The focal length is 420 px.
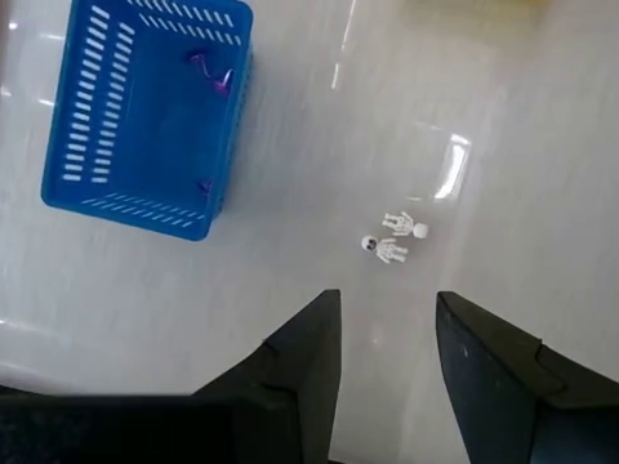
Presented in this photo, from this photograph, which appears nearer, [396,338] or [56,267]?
[396,338]

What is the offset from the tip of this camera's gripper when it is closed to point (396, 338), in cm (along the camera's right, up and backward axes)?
(4.8, -6.4, -21.6)

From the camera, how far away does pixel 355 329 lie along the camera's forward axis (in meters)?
0.327

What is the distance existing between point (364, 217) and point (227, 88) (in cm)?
14.1

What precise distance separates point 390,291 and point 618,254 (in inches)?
6.97

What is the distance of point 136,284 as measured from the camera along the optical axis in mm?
349

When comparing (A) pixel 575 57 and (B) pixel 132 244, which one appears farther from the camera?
(B) pixel 132 244

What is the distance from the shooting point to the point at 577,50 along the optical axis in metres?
0.287

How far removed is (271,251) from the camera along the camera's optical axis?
0.331 metres

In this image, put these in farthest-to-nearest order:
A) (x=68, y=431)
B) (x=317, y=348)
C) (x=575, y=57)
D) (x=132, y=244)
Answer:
(x=132, y=244) > (x=575, y=57) > (x=317, y=348) > (x=68, y=431)

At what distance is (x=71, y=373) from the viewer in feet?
1.193

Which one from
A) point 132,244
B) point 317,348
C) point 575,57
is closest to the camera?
point 317,348

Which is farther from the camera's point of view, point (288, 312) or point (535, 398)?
point (288, 312)

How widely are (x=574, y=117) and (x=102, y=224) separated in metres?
0.374

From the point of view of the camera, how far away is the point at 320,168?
32.1cm

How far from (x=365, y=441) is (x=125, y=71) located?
34.2 centimetres

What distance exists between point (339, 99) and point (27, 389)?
351 millimetres

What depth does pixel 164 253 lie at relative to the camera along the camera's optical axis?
34.4 cm

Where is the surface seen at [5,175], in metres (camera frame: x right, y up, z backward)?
(-0.241, 0.045, -0.356)

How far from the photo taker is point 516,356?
67 mm

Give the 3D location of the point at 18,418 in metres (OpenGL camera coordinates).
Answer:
(-0.025, -0.016, -0.038)

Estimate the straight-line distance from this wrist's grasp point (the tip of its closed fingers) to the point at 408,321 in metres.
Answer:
0.226

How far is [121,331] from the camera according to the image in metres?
0.354

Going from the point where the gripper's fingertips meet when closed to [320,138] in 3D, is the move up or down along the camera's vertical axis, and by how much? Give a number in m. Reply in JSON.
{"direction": "up", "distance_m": 0.091}

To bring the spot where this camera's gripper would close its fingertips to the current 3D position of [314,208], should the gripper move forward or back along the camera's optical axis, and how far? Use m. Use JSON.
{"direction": "forward", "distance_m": 0.216}

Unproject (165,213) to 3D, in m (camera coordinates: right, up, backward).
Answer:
(-0.102, 0.013, -0.310)

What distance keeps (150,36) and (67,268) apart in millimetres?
194
